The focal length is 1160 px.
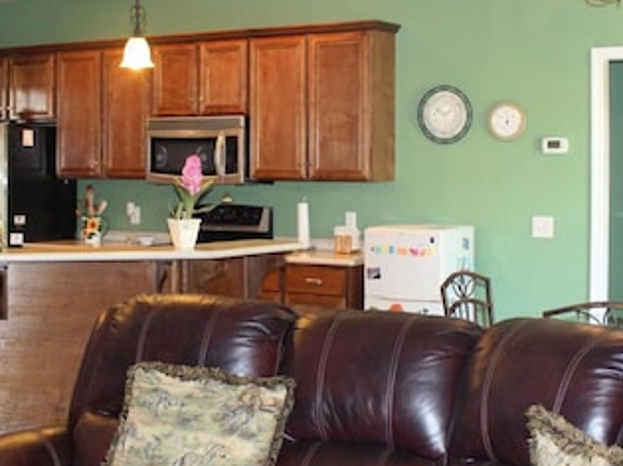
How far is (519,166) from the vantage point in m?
6.80

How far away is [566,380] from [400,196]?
4.38 metres

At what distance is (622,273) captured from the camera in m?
8.04

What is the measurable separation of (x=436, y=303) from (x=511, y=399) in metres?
3.61

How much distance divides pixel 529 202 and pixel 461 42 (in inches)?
40.8

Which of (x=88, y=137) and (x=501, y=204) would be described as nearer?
(x=501, y=204)

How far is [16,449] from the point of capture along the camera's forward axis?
351cm

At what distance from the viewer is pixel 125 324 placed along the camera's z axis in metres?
3.75

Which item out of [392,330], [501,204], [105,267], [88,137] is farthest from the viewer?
[88,137]

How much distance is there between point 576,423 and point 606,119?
409 centimetres

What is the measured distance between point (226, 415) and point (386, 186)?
409cm

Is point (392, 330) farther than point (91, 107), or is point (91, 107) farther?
point (91, 107)

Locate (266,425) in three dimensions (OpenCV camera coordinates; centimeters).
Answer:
(-13, 54, 329)

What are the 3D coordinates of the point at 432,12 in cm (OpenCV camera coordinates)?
(73, -133, 703)

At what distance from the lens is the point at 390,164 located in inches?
283

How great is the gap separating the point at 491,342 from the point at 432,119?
13.2ft

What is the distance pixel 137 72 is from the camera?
7820mm

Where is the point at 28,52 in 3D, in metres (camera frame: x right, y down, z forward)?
(-2.04, -1.30, 8.26)

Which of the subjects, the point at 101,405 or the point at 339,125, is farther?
the point at 339,125

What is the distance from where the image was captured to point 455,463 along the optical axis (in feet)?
10.1

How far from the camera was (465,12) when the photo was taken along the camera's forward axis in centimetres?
691

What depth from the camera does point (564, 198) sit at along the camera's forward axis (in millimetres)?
6672

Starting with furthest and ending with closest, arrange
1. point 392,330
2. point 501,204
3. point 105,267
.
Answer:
point 501,204 > point 105,267 > point 392,330
